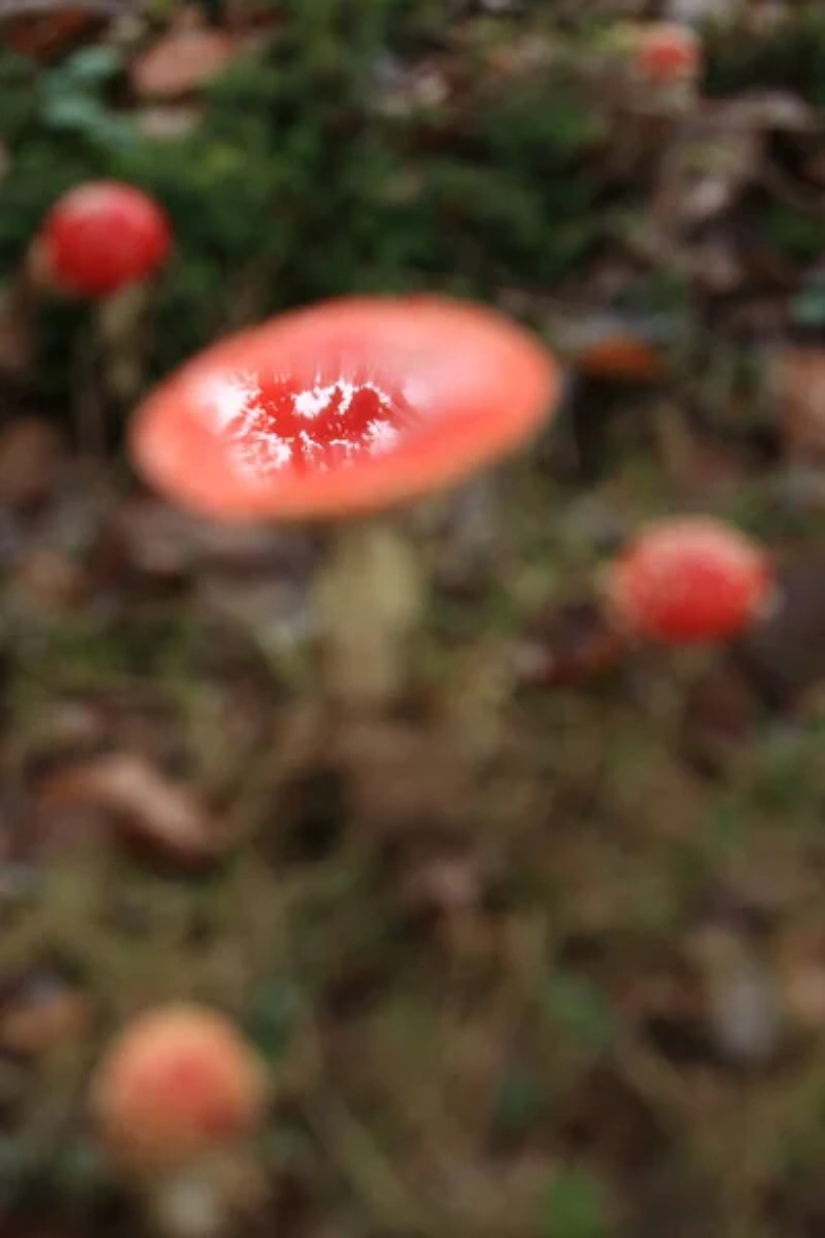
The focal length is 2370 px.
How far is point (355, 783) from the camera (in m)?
0.703
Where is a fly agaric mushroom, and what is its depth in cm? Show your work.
Position in the image: (349, 444)
Endpoints: (217, 518), (522, 329)
Apparent span = √((522 − 217)² + (518 − 329)²) = 359 px
Actual span ≈ 9.4 cm
Distance = focal length × actual span / apparent span = 2370 × 9.4 / 359 = 62.1 cm
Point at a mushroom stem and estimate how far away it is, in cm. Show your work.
Position in the image: (368, 611)
Endpoints: (361, 706), (374, 520)
Apparent span = √((374 − 361)² + (706 − 520)²) = 186 px
Actual span ≈ 5.6 cm
Distance = focal length × actual span / apparent span = 2370 × 5.6 / 186 = 71.4 cm
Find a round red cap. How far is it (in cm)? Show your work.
Position in the image: (687, 580)
Endpoints: (605, 591), (772, 572)
Apparent span = √((772 − 605)² + (591 − 572)²) = 168 px
Actual span ≈ 4.8 cm
Distance = focal length × actual span / apparent span = 2370 × 4.8 / 168 = 67.7 cm
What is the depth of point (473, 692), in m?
0.726
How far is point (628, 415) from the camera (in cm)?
85.6
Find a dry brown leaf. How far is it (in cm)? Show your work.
Position in the image: (141, 805)
Endpoints: (60, 770), (225, 842)
Apparent span = √((225 − 60)² + (842 − 770)²) = 180 px
Actual span ≈ 5.4 cm
Distance = focal length × actual span / apparent span = 2370 × 5.4 / 180 = 71.1 cm
